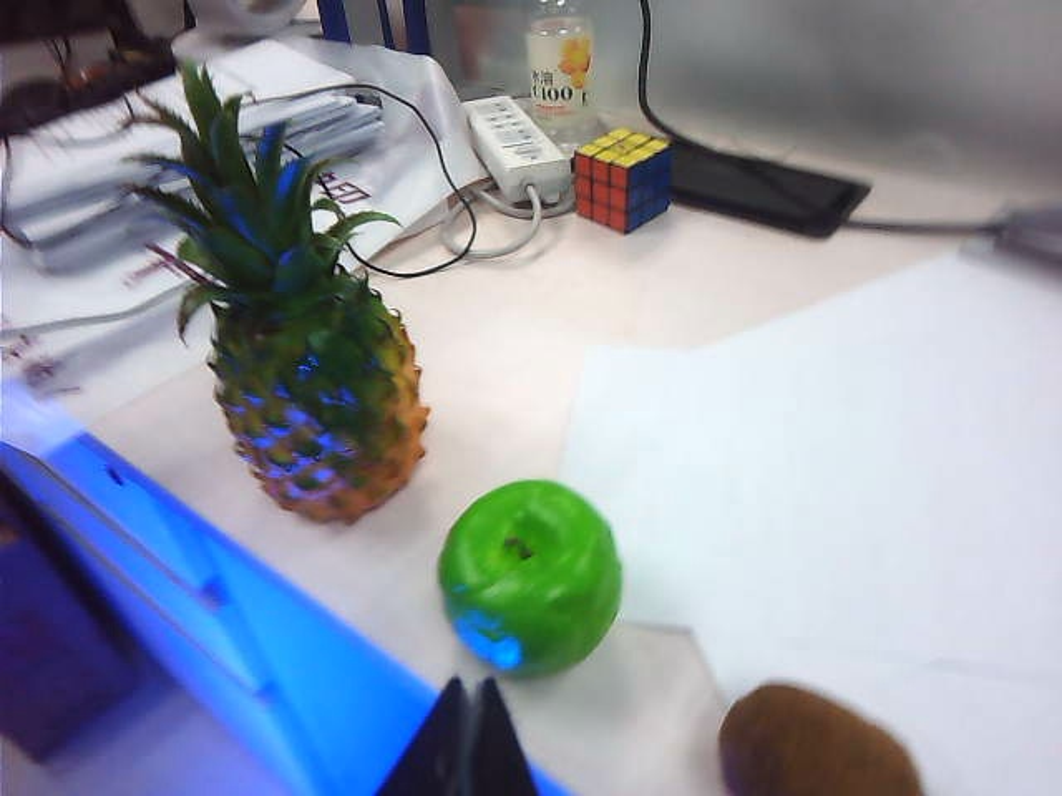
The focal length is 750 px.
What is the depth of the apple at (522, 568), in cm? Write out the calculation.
Actual size: about 7.7 cm
Edges: (465, 511), (596, 642)
Size in the image = sqrt((596 - 465)^2 + (642 - 511)^2) = 185 px
Distance from the camera = focal length * actual size / size in the image = 750 * 7.7 / 185 = 31.2 cm
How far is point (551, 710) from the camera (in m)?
0.322
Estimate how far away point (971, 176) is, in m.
0.642
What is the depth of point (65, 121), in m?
0.684
